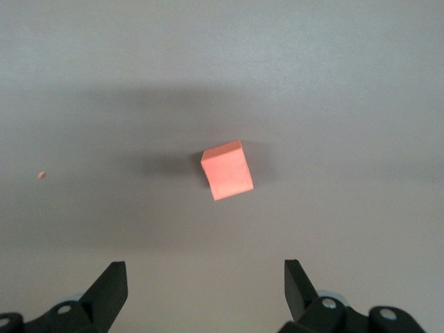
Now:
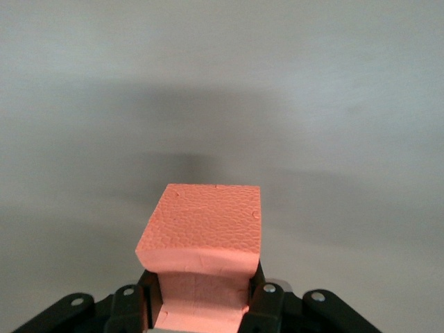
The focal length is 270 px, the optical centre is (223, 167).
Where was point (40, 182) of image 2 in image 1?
out of view
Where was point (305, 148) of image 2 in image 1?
[116, 79]
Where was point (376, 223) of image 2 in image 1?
[175, 126]
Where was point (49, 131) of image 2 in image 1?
out of view
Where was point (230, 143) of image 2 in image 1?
[67, 82]
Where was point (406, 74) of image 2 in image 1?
[164, 20]
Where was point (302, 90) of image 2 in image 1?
[103, 38]
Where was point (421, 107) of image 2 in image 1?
[179, 41]
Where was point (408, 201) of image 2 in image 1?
[190, 107]
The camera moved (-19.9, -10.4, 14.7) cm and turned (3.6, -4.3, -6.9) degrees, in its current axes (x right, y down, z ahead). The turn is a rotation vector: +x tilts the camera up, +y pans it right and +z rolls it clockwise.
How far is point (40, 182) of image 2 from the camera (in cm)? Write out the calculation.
Same point in image 1: out of view, so can't triangulate
Estimated depth ≈ 33.3 cm
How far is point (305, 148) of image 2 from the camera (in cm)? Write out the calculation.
Same point in image 1: (116, 79)
Lens distortion: small
Corrected for the turn = (116, 79) rotated by (-3.6, 4.3, 6.9) degrees = (150, 89)
Disparity in x = 150 − 305 = -155 px
Pixels from centre = 150 − 223 = -73 px
Depth = (focal length × move right − pixels from centre × move ahead) ÷ disparity = (270 × (-19.9) − (-73) × 14.7) ÷ (-155) = (-5373 − (-1073.1)) ÷ (-155) = -4299.9 ÷ (-155) = 27.7 cm
